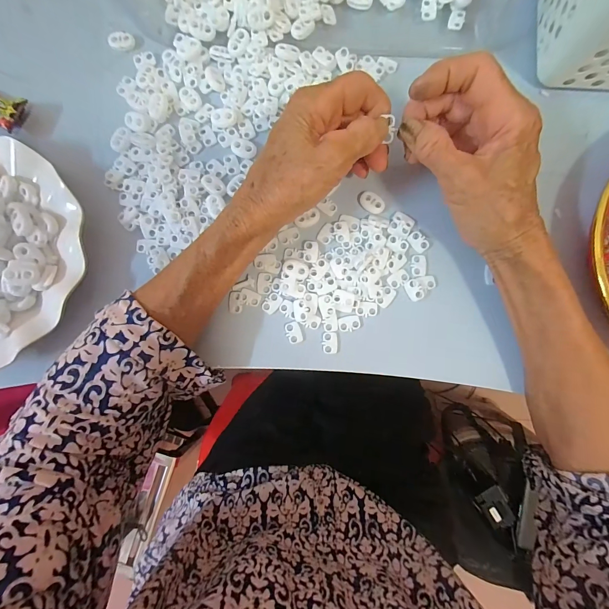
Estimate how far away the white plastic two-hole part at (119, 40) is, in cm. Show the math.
Edges: (107, 41), (135, 41)
Physical size ≈ 2.5 cm
Size in the image = 135 - 107 = 28 px
Focal length ≈ 310 px
Distance from the camera = focal length * physical size / size in the image = 310 * 2.5 / 28 = 27.7 cm
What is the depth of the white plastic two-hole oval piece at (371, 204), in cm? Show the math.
Edges: (359, 195), (383, 210)
Physical size ≈ 2.4 cm
Size in the image = sqrt((383 - 359)^2 + (210 - 195)^2) = 28 px
Distance from the camera = focal length * physical size / size in the image = 310 * 2.4 / 28 = 26.6 cm
